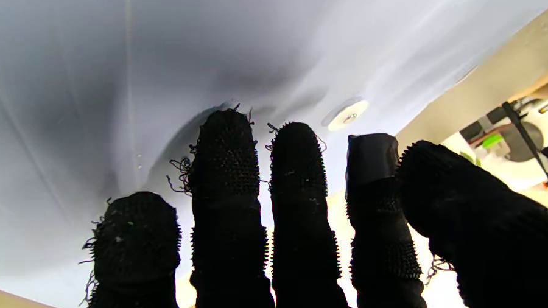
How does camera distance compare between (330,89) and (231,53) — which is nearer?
(231,53)

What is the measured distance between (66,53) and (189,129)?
52 mm

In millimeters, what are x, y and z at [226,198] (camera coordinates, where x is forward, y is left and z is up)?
(98, 13, -13)

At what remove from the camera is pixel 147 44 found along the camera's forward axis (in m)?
0.079

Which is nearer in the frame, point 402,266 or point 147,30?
point 147,30

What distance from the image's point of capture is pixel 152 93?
95 mm

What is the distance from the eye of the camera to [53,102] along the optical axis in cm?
8.3

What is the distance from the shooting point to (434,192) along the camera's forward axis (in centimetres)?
6.8

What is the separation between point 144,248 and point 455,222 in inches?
2.83

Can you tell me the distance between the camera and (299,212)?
0.348 feet

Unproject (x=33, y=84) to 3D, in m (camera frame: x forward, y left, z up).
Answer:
(0.076, 0.050, 0.014)

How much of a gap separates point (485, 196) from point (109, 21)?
0.081 meters

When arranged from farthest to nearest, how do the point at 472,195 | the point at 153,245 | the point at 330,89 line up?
the point at 330,89
the point at 153,245
the point at 472,195

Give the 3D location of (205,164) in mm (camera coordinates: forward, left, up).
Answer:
(100, 20, -3)

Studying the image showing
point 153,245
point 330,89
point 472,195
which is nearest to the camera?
point 472,195

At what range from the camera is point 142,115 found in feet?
0.337

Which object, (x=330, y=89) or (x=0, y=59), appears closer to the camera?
(x=0, y=59)

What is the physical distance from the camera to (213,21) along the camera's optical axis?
8.2cm

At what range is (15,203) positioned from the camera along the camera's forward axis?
0.114 m

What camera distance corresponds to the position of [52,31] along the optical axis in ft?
0.220

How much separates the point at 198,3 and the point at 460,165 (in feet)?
0.221

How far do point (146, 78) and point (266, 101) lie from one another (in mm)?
49

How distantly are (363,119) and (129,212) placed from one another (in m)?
0.162
